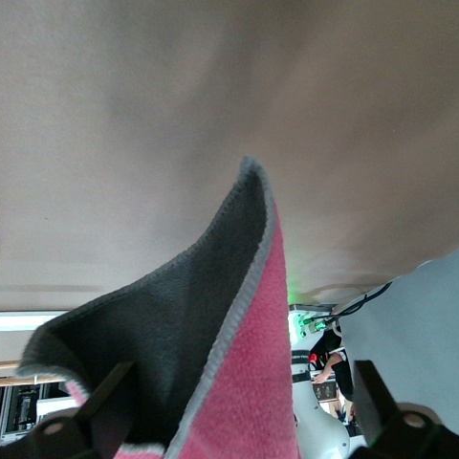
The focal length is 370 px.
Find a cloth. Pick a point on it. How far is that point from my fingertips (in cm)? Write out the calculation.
Where the fingertips would meet: pixel (247, 365), depth ~ 16.4 cm
Cloth: pixel (251, 403), depth ~ 15.4 cm
Ahead = object depth - fingertip depth = 15.4 - 16.4 = -1.0 cm
Right of the fingertips ~ 0.2 cm
Down from the fingertips ~ 1.2 cm
Straight-line distance = sqrt(ahead**2 + right**2 + down**2) = sqrt((-1.0)**2 + 0.2**2 + 1.2**2) = 1.6 cm
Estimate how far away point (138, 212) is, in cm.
49.7
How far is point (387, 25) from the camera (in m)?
0.309
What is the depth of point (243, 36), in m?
0.298
